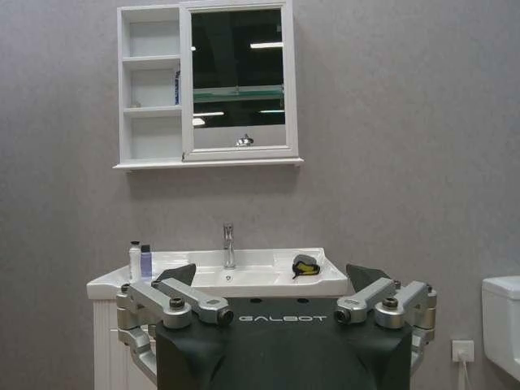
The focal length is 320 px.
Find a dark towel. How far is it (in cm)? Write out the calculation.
Position in the image: (306, 264)
Endpoints: (291, 267), (316, 263)
Apparent span = sqrt((316 - 291)**2 + (267 - 263)**2) = 25 px
Actual span ~ 9.4 cm
Depth = focal length * actual span / apparent span = 320 * 9.4 / 25 = 120.3 cm
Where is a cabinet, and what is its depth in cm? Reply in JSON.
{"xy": [149, 89], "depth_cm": 142.2}
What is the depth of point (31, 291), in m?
1.443
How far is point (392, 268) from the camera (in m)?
1.367
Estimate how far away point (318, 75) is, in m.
1.398
